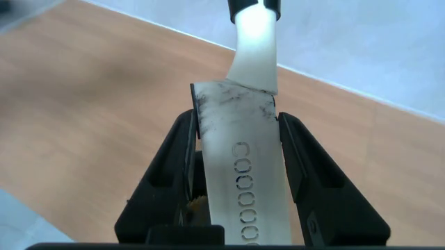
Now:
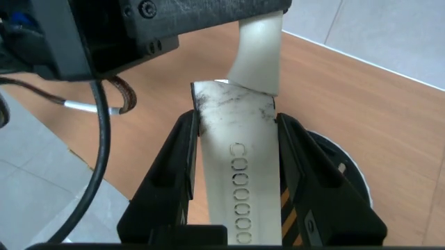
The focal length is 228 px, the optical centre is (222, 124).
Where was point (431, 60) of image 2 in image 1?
[353, 70]
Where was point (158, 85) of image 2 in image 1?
[103, 108]
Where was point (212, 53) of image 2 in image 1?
[159, 72]
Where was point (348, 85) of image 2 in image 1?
[288, 96]
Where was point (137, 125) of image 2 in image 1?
[79, 152]
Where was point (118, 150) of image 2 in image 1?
[57, 181]
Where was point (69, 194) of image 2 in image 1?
[18, 231]
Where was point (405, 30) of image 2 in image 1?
[329, 45]
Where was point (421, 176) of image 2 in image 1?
[353, 176]
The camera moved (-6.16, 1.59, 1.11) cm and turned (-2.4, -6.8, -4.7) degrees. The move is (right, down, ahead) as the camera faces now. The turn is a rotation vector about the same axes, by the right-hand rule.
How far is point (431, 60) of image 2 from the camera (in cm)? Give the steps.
In image 1: (353, 70)
Lens distortion: small
With the camera's turn undone = (353, 70) rotated by (2.4, 6.8, 4.7) degrees = (398, 68)
Disparity in x = 398 - 431 = -33 px
Pixels from centre = 398 - 222 = 176 px
Depth = (focal length * move right - pixels from centre * move ahead) / disparity = (228 * (-6.16) - 176 * 1.11) / (-33) = (-1404.48 - 195.36) / (-33) = -1599.84 / (-33) = 48.5 cm
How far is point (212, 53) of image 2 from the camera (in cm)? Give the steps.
In image 1: (159, 72)
Lens distortion: small
With the camera's turn undone = (159, 72) rotated by (2.4, 6.8, 4.7) degrees = (192, 59)
Disparity in x = 192 - 212 = -20 px
Pixels from centre = 192 - 222 = -30 px
Depth = (focal length * move right - pixels from centre * move ahead) / disparity = (228 * (-6.16) - (-30) * 1.11) / (-20) = (-1404.48 - (-33.3)) / (-20) = -1371.18 / (-20) = 68.6 cm
